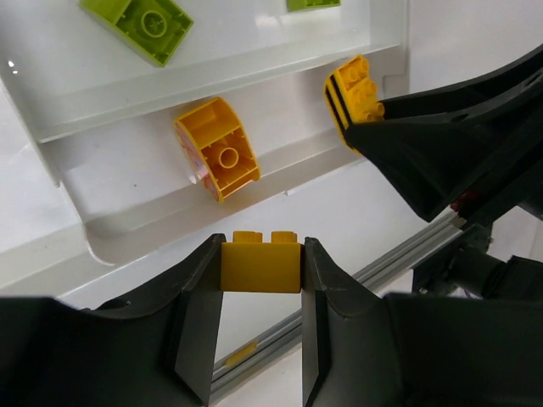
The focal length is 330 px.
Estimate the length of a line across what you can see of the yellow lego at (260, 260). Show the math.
Actual size: about 2.5 cm
Opposite edges: (260, 292), (261, 234)
Apparent size = sqrt((261 - 260)^2 + (292 - 234)^2) = 58 px
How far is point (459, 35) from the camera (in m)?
0.35
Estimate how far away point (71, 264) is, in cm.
21.9
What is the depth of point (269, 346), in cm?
36.6
